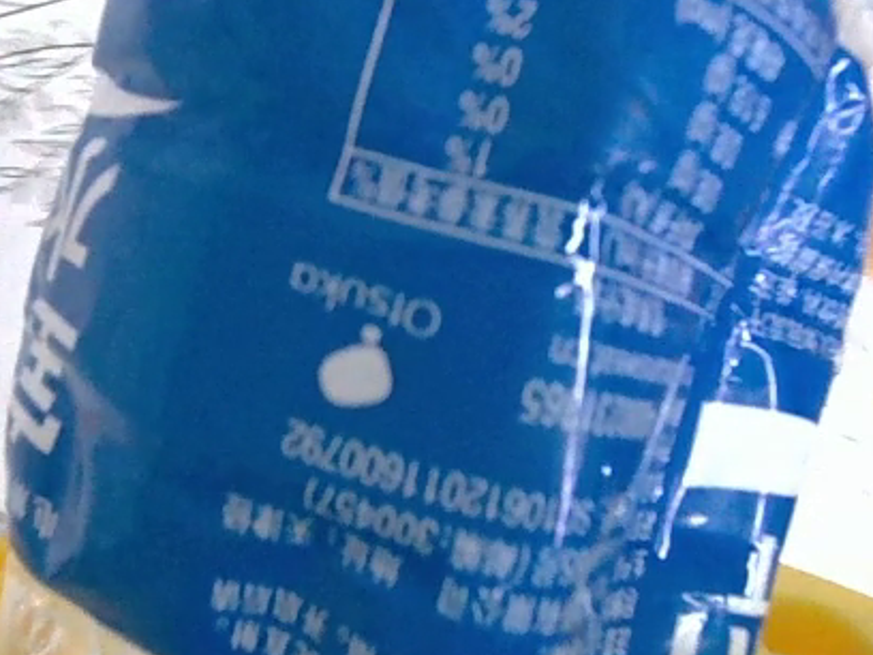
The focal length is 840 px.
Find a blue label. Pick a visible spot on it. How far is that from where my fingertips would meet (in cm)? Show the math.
Where the fingertips would meet: at (337, 569), depth ≈ 9.4 cm
Blue label: at (450, 264), depth ≈ 5.2 cm
Forward = object depth - fingertip depth = 5.2 - 9.4 = -4.2 cm
Right of the fingertips ≈ 0.6 cm
Down from the fingertips ≈ -3.4 cm
Straight-line distance = √(forward² + right² + down²) = √((-4.2)² + 0.6² + (-3.4)²) = 5.4 cm
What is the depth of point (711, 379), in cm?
5.8
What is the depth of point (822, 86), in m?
0.060
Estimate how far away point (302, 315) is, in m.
0.054
